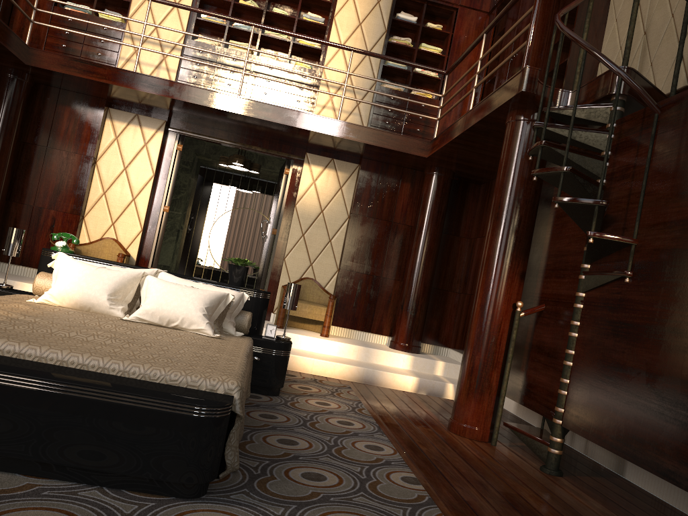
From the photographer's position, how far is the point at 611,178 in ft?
11.1

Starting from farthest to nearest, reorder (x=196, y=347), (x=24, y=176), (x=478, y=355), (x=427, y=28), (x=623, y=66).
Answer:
(x=427, y=28), (x=24, y=176), (x=478, y=355), (x=623, y=66), (x=196, y=347)

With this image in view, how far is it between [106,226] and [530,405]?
4518 millimetres

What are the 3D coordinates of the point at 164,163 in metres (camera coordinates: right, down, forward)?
(-1.92, -1.01, 6.36)

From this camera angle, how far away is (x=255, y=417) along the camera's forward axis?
3.27m

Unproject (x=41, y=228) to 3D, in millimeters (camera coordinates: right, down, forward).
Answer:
(-3037, -293, 5978)

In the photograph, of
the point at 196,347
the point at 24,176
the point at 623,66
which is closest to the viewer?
the point at 196,347

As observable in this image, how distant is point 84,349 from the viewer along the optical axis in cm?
226

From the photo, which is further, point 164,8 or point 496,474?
point 164,8

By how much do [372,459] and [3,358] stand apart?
1.69 meters

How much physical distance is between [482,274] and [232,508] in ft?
8.19

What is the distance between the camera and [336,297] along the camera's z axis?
6.35 m

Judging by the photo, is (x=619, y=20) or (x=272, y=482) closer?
(x=272, y=482)

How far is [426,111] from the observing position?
263 inches

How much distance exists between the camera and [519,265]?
3927 millimetres

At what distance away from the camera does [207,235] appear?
8.16 metres

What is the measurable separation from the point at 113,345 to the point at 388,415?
2167mm

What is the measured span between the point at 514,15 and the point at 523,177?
2889 millimetres

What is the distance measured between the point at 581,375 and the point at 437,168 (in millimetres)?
3287

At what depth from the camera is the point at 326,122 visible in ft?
18.8

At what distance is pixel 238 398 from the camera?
2225 millimetres

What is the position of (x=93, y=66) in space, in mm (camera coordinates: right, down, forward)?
(-2291, -1749, 5453)

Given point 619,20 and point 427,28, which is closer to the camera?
point 619,20
